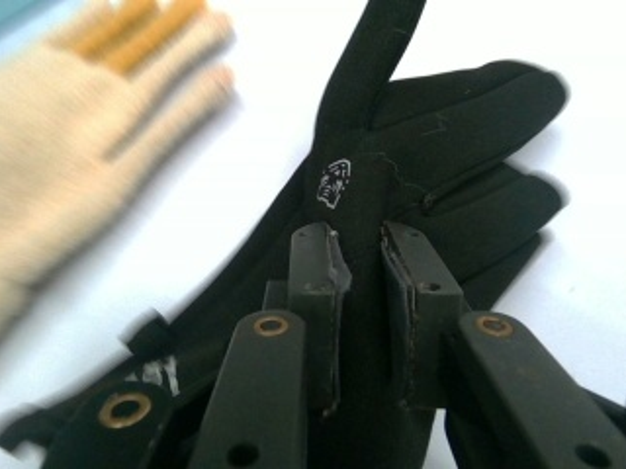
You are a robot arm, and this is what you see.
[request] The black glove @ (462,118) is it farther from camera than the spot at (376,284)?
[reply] Yes.
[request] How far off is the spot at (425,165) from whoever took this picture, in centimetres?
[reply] 13.0 cm.
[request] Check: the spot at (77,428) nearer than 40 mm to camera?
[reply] No.
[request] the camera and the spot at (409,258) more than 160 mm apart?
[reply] No.
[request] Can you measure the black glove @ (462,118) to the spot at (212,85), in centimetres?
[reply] 9.8 cm.
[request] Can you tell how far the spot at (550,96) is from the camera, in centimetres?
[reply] 15.3 cm.
